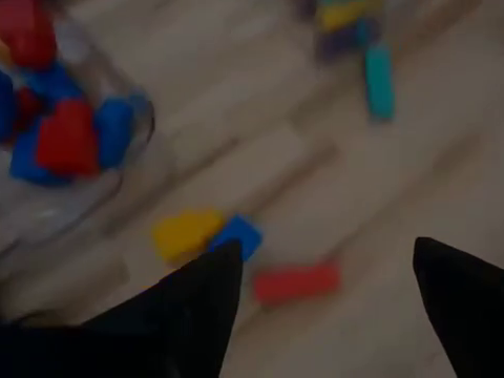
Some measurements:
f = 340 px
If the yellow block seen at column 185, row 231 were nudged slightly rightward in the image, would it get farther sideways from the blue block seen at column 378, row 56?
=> no
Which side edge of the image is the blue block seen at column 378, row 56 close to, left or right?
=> right
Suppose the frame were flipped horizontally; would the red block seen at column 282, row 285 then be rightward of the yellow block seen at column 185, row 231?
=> no
